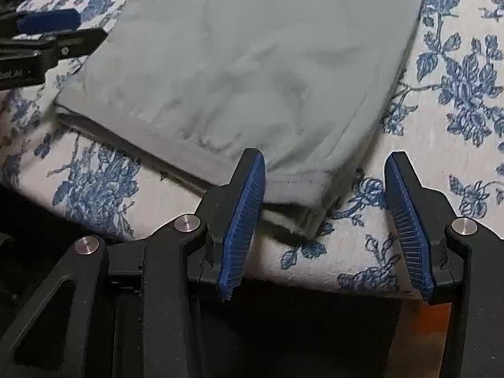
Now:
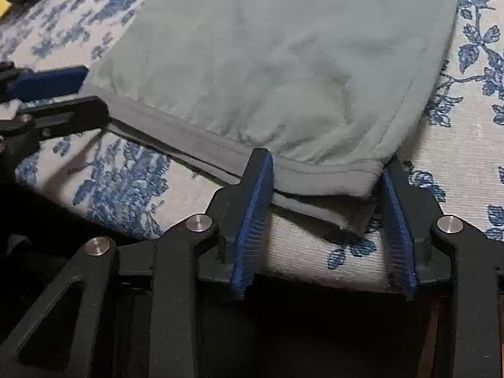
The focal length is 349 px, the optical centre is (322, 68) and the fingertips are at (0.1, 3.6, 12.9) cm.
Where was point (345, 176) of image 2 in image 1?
[295, 186]
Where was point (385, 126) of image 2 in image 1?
[336, 137]
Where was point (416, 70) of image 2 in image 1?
[372, 79]
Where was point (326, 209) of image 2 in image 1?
[278, 214]
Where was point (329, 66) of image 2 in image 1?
[289, 75]
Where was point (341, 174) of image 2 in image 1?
[292, 184]
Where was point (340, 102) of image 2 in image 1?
[295, 112]
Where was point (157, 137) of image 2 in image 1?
[130, 141]
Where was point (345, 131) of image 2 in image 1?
[297, 141]
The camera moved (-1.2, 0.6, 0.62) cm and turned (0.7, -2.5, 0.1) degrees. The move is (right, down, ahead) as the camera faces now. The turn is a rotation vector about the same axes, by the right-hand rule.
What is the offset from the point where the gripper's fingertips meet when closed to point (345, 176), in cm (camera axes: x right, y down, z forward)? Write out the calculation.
Match in image 1: (295, 186)
Lens distortion: small
With the camera's turn undone = (295, 186) rotated by (-0.7, 2.5, -0.1) degrees = (310, 191)
Shift in x = 310 - 345 = -35 px
Pixels from centre = 310 - 322 = -12 px
Depth = (focal length * move right - pixels from centre * move ahead) / shift = (349 * (-1.2) - (-12) * 0.62) / (-35) = (-418.8 - (-7.44)) / (-35) = -411.36 / (-35) = 11.8 cm
Right of the camera: about 0.8 cm
Down from the camera: about 3.8 cm
From the fingertips = (right, down, depth) - fingertips = (0.8, 3.8, 11.8) - (0.1, 3.6, 12.9) = (0.7, 0.2, -1.1) cm
Between the fingers? yes
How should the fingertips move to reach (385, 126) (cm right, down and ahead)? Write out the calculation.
Match in image 1: (336, 137)
Lens distortion: small
With the camera's turn undone = (336, 137) rotated by (-0.7, 2.5, -0.1) degrees = (351, 142)
Shift in x = 351 - 385 = -34 px
Pixels from centre = 351 - 322 = 29 px
Depth = (focal length * move right - pixels from centre * move ahead) / shift = (349 * (-1.2) - 29 * 0.62) / (-34) = (-418.8 - 17.98) / (-34) = -436.78 / (-34) = 12.8 cm
Right of the camera = (x - centre x) * depth / focal length = (385 - 322) * 12.8 / 349 = 2.3 cm
Down from the camera = (y - centre y) * depth / focal length = (126 - 68) * 12.8 / 349 = 2.1 cm
From the fingertips = (right, down, depth) - fingertips = (2.3, 2.1, 12.8) - (0.1, 3.6, 12.9) = (2.2, -1.5, -0.1) cm
Between the fingers? maybe
